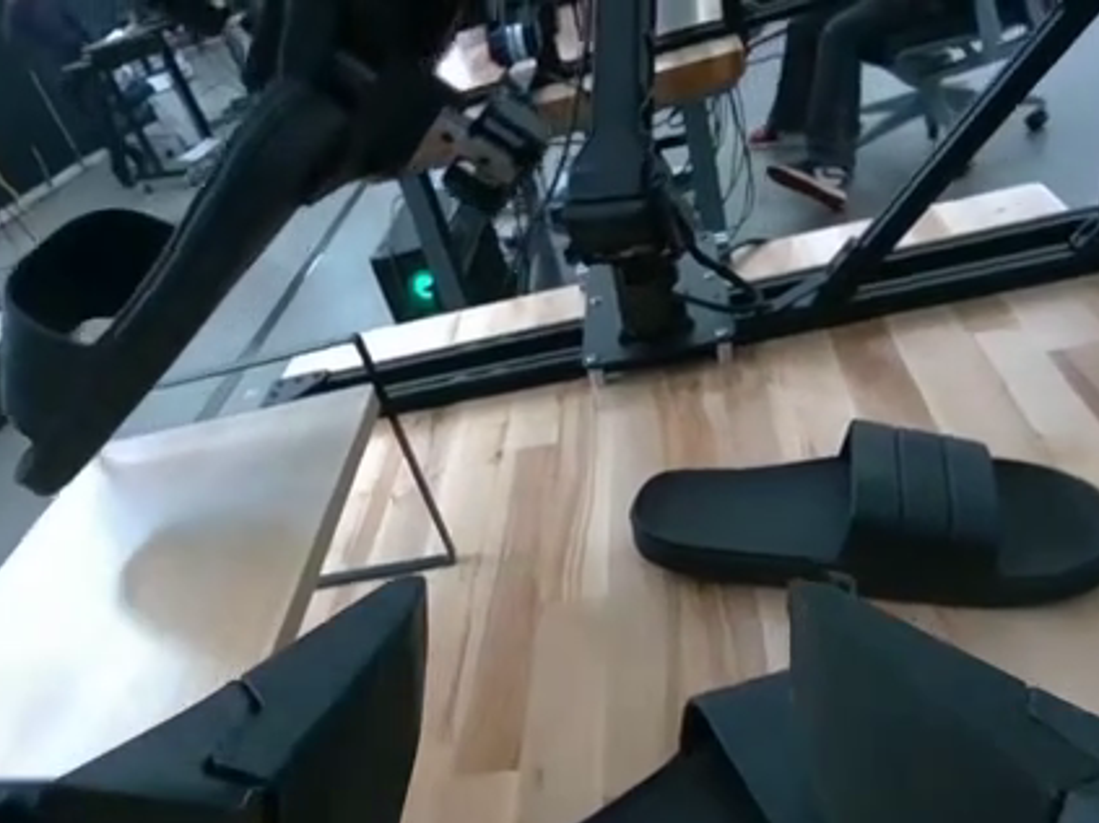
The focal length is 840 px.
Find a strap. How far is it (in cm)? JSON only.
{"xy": [921, 471], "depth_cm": 45.9}
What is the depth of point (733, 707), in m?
0.366
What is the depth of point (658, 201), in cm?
64.2
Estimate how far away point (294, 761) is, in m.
0.063
